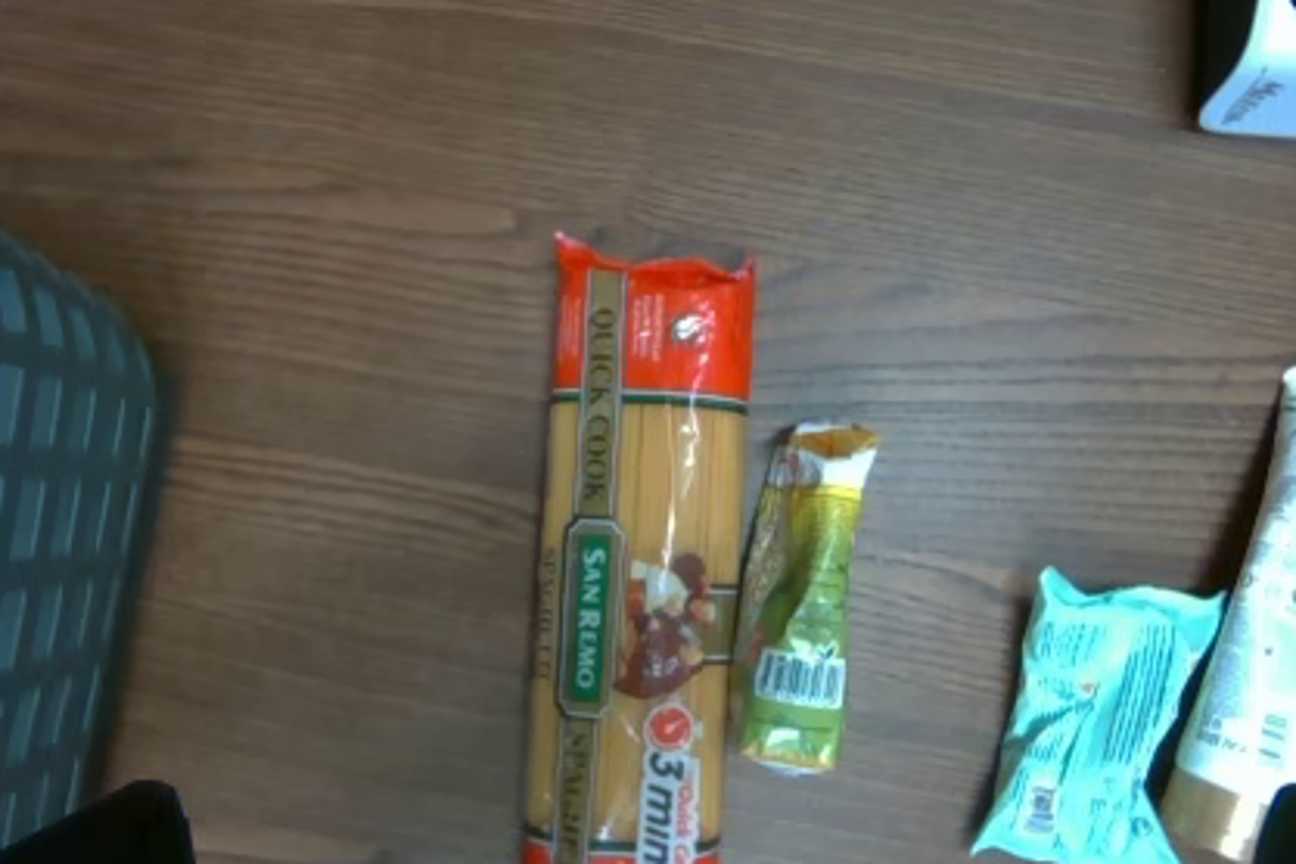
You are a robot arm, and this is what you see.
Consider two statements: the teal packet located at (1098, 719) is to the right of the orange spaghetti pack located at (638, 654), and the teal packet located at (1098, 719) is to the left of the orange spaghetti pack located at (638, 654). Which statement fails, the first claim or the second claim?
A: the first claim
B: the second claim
B

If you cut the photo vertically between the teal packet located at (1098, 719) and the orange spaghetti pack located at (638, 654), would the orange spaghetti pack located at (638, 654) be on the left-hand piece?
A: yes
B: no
A

